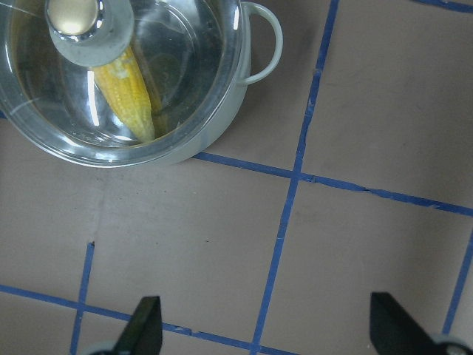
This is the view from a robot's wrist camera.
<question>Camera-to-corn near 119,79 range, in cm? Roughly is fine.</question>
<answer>around 35cm</answer>
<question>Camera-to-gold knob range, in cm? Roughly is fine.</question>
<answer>around 24cm</answer>
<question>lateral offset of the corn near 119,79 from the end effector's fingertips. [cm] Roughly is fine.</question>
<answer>13cm to the left</answer>
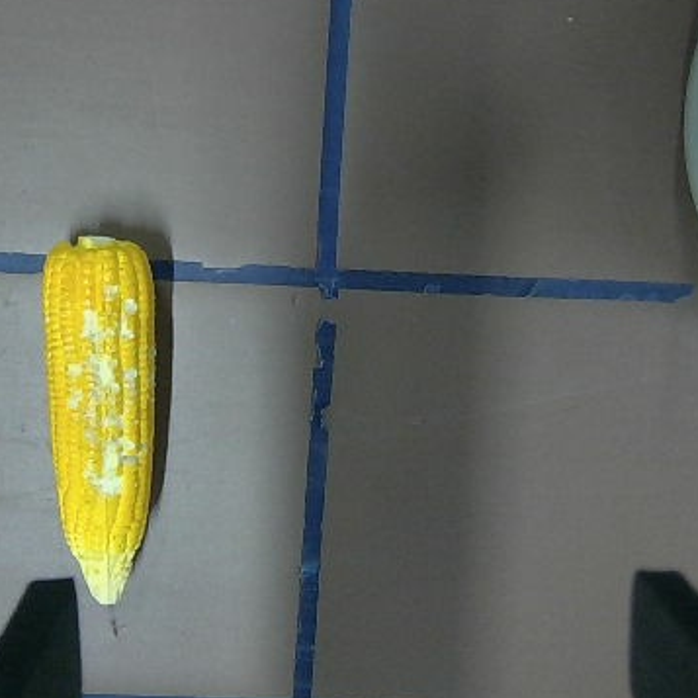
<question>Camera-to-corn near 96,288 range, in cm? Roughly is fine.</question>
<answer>around 40cm</answer>
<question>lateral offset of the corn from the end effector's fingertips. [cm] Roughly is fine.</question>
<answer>9cm to the left</answer>
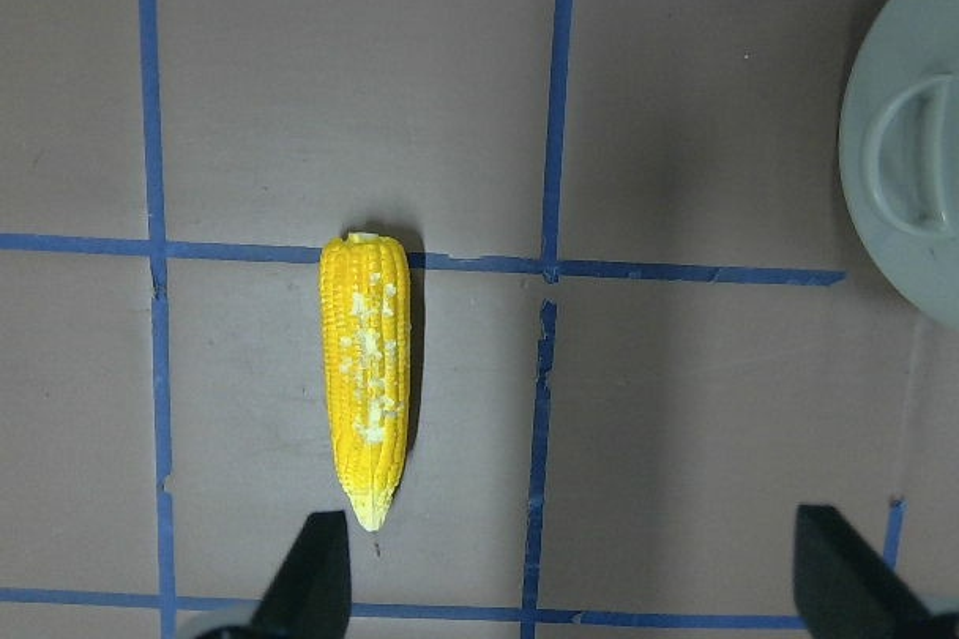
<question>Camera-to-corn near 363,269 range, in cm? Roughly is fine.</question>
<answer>around 40cm</answer>
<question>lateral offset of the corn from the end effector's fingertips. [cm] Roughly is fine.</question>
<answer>9cm to the left</answer>
